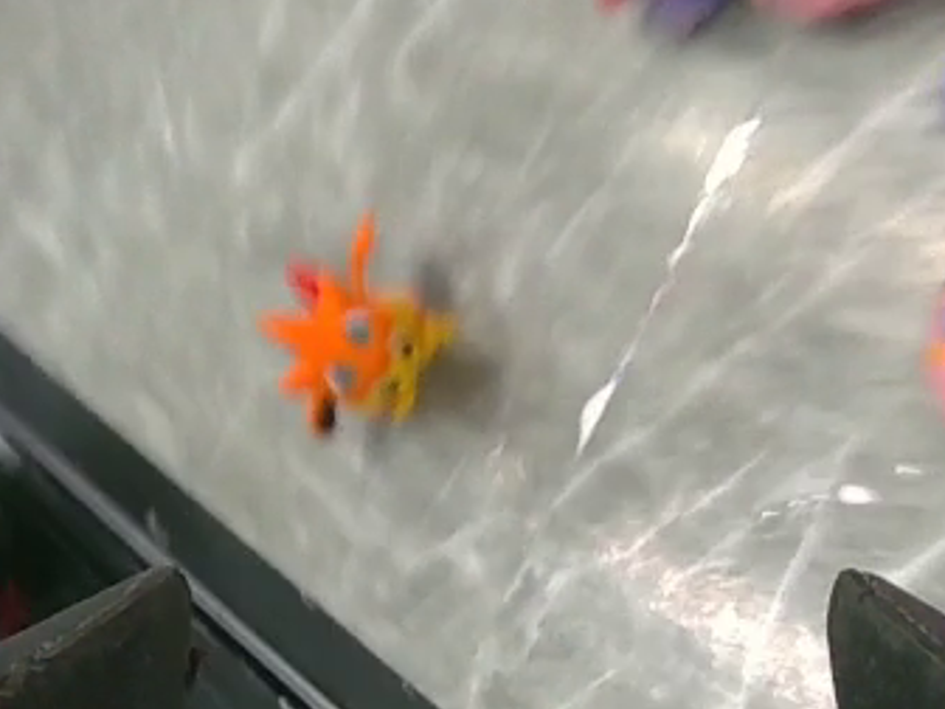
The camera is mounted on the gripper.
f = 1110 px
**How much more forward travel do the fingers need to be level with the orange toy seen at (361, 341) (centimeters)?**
That'd be 16.1 centimeters.

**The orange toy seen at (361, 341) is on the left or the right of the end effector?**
Left, as far as I can tell.

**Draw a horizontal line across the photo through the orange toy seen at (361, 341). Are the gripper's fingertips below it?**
Yes.

